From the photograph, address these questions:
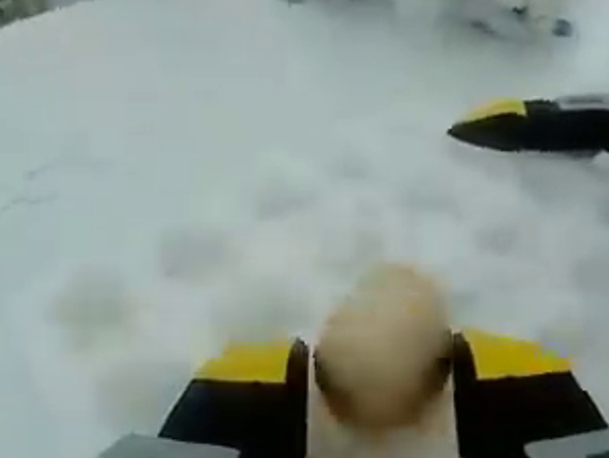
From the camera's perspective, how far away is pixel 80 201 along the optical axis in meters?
0.215

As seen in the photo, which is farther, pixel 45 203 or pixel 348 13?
pixel 348 13

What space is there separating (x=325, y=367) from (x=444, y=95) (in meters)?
0.289

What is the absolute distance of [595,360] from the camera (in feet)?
0.431

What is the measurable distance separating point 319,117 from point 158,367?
0.181 meters

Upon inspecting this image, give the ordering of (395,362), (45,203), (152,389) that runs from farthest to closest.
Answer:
(45,203) > (152,389) > (395,362)

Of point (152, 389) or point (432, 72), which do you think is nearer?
point (152, 389)

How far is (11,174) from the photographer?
228 millimetres

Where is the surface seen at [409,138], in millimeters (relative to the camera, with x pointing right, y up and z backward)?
(62, 53, -245)

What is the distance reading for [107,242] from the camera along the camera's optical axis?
178 mm

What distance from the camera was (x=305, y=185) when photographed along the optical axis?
213 millimetres

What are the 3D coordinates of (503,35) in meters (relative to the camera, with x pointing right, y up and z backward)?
(0.262, 0.249, -0.484)

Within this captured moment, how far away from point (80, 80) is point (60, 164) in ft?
0.398

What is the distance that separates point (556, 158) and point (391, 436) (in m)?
0.203

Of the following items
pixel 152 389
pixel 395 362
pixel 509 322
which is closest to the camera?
pixel 395 362

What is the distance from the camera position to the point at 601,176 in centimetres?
21.8

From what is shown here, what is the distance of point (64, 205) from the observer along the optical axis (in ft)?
0.696

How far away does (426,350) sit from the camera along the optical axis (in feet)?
0.348

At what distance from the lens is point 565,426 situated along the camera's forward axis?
0.060 meters

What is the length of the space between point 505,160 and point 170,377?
206 millimetres

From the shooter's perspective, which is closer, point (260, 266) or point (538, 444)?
point (538, 444)

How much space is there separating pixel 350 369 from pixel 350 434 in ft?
0.090

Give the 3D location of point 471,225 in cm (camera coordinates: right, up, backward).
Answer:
(7.6, 0.0, -18.9)
